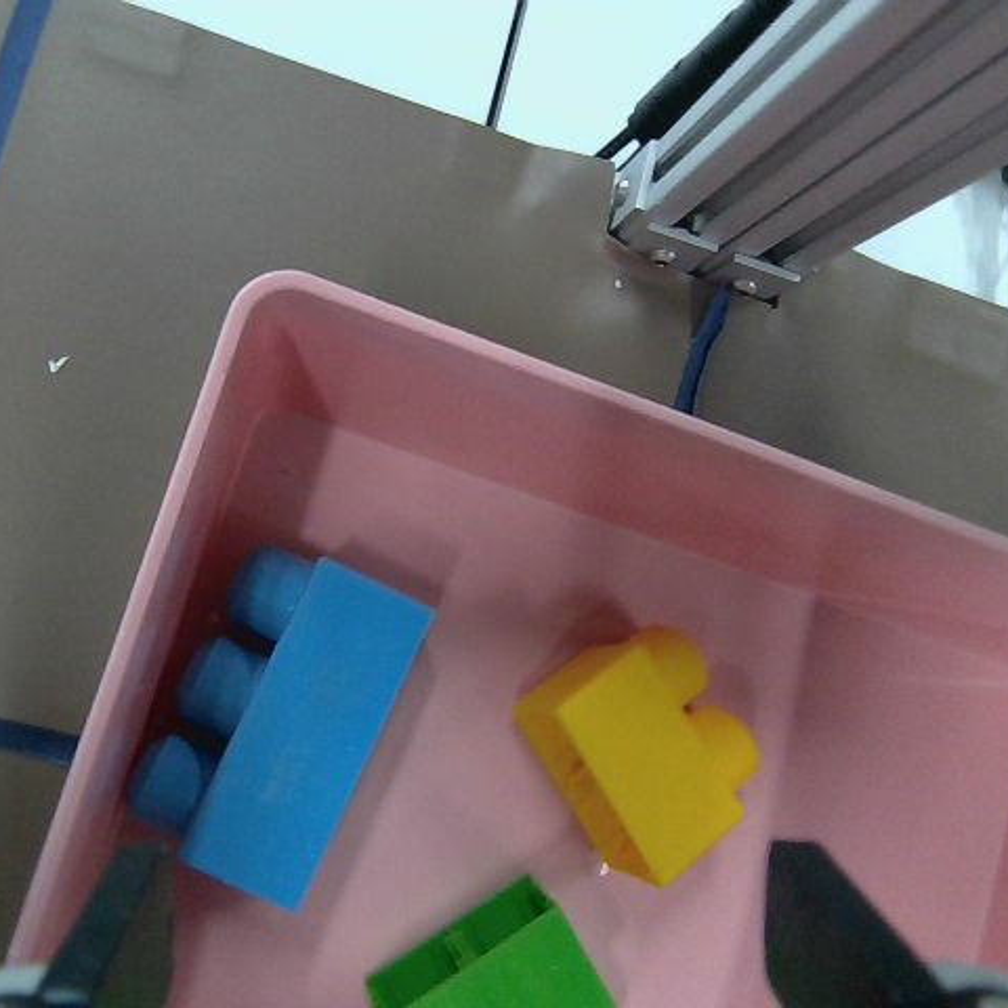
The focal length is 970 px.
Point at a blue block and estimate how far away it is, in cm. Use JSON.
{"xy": [318, 704], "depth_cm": 29.1}
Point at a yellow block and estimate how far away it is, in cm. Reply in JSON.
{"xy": [649, 771], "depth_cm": 30.7}
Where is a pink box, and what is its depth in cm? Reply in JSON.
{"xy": [883, 639], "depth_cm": 36.5}
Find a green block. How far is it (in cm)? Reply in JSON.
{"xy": [513, 954], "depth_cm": 31.0}
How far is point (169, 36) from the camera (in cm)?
33.9
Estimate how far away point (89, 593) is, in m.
0.33
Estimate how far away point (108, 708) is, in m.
0.22
